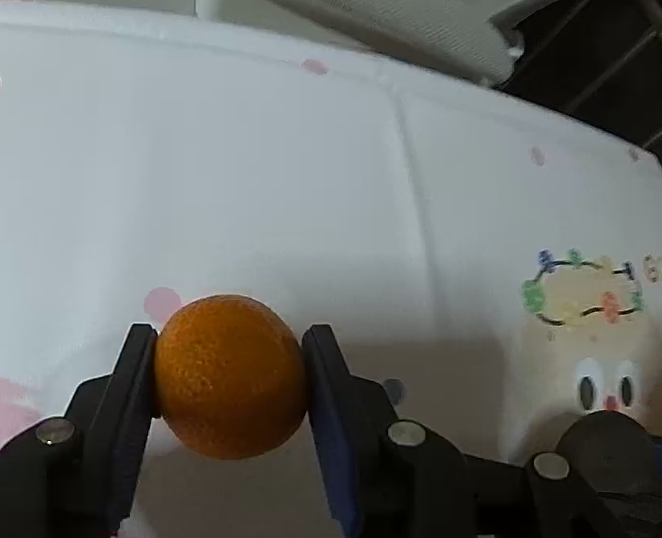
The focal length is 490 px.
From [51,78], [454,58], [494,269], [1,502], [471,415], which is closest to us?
[1,502]

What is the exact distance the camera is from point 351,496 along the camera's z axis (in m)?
0.074

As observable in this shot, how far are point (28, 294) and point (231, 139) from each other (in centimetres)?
9.8

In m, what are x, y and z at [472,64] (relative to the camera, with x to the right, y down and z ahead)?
(0.092, -0.121, 0.278)

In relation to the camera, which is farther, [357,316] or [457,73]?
[457,73]

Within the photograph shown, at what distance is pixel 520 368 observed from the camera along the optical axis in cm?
21.7

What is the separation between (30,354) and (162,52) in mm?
136

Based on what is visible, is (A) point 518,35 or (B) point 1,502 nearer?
(B) point 1,502

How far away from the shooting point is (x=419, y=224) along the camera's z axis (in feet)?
0.710

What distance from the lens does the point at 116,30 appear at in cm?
18.1

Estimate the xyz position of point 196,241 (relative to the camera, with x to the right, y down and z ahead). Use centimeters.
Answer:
(-4.7, -0.9, 16.8)

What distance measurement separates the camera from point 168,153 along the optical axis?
17.4 cm

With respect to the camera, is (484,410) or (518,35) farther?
(518,35)

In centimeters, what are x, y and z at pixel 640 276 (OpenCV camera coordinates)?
(22.0, 1.1, 29.8)

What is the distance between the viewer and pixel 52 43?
16.6cm

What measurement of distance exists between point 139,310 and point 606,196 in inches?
12.07

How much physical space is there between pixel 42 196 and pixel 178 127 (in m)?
0.060

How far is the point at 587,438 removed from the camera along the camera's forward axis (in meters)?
0.188

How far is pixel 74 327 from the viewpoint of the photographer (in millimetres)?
140

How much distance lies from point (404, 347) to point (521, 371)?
6.9cm

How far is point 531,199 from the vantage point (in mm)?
262

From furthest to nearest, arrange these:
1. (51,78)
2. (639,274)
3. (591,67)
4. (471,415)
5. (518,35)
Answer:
(591,67) → (518,35) → (639,274) → (471,415) → (51,78)

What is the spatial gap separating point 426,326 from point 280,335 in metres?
0.105
